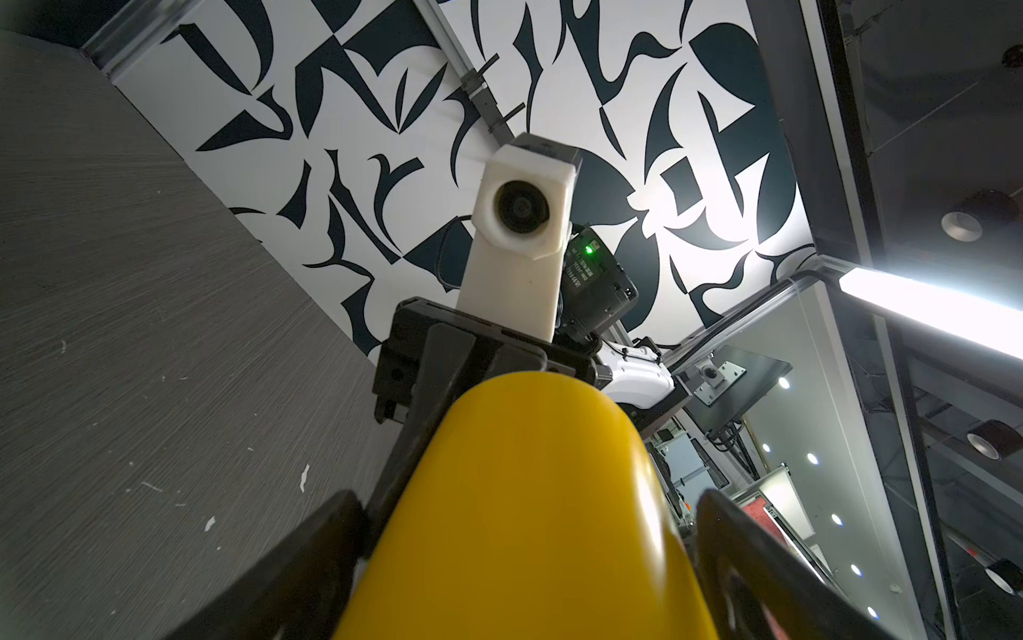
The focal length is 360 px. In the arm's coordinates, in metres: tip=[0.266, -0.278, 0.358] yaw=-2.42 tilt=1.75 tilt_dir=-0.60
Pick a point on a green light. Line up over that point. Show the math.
Green light: pixel (589, 249)
Going straight down, the gripper lands: below the image
Error right in the image ≈ -0.025 m
Error up in the image ≈ 0.149 m
Image right, in the arm's axes = (cos(yaw), sin(yaw)) = (cos(-2.42), sin(-2.42)) = (-0.751, -0.661)
Image up, in the arm's axes = (-sin(yaw), cos(yaw)) = (0.661, -0.751)
Move = error right * image right + error up * image up = -0.025 * (-0.751, -0.661) + 0.149 * (0.661, -0.751) = (0.117, -0.095) m
New position = tip + move = (0.266, -0.278) + (0.117, -0.095) = (0.383, -0.373) m
Distance to move = sqrt(0.117^2 + (-0.095)^2) = 0.151 m
Lined up already (within 0.02 m)? 0.151 >= 0.02, so no
